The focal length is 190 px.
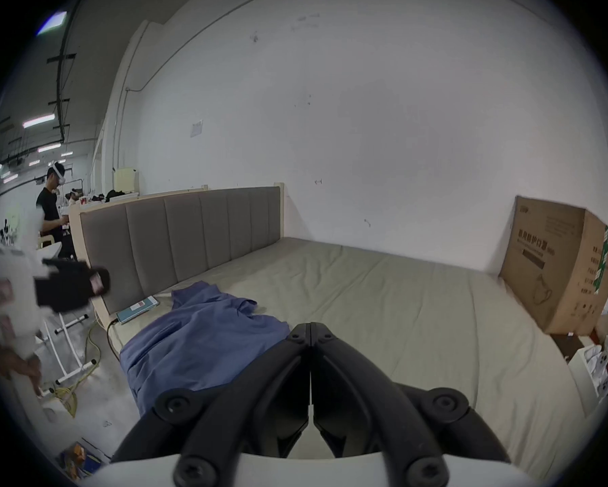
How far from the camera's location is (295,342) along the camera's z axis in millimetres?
87

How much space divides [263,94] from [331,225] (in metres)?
1.128

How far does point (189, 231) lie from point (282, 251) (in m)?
0.523

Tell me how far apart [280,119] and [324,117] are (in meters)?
0.335

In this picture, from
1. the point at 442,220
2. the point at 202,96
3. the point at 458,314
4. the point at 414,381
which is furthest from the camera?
the point at 202,96

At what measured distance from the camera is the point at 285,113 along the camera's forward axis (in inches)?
44.75

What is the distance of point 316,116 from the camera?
1054 mm

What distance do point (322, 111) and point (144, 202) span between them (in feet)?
3.570

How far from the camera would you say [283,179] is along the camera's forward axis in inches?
50.38

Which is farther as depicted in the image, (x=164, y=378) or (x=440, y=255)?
(x=440, y=255)

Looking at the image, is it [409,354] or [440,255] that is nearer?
[409,354]

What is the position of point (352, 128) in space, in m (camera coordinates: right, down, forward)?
(0.281, -0.682, 0.983)

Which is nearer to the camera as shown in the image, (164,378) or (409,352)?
(164,378)

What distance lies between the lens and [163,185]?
2.101 meters

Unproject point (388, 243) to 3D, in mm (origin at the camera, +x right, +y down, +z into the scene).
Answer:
(500, -2, 1069)

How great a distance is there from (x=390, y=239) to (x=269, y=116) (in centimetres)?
118.9

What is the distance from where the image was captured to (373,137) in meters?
0.947

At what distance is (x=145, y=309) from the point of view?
1.550 feet

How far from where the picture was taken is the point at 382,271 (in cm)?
83.1

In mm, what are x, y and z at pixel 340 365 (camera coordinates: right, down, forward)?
(14, 49, 67)

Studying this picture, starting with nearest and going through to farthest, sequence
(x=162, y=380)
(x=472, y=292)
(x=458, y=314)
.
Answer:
(x=162, y=380)
(x=458, y=314)
(x=472, y=292)

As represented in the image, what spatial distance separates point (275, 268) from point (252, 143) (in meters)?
1.021

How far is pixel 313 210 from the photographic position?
1.240 meters
